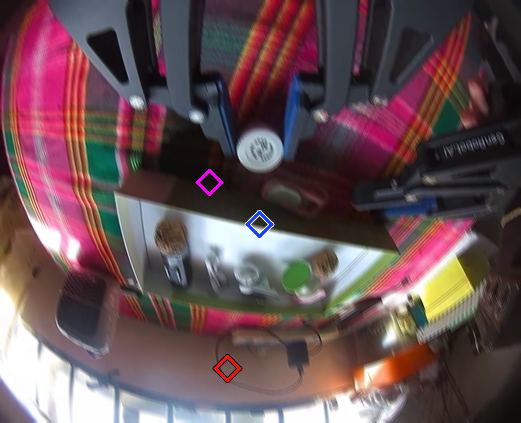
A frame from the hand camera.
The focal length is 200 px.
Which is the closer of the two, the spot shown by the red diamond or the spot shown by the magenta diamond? The spot shown by the magenta diamond.
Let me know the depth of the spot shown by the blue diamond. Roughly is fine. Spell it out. Thirteen centimetres.
